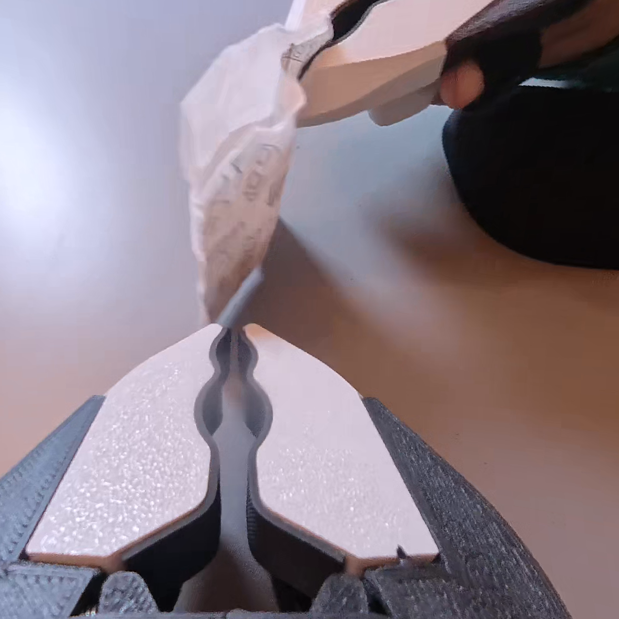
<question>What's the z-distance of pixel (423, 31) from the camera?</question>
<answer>Approximately 15.2 cm.</answer>
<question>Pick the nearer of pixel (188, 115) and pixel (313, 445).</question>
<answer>Should be pixel (313, 445).</answer>
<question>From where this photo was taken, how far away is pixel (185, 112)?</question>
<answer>Maybe 11.4 cm.</answer>
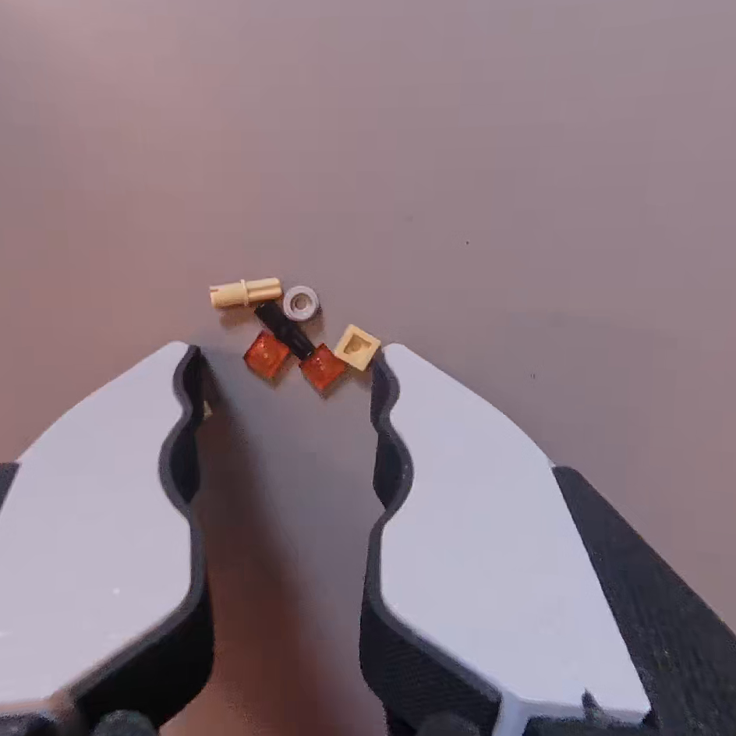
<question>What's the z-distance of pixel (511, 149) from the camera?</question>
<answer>Approximately 14.7 cm.</answer>
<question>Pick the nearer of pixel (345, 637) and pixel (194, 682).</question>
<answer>Should be pixel (194, 682).</answer>
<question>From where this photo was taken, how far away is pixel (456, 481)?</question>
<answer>Maybe 9.3 cm.</answer>
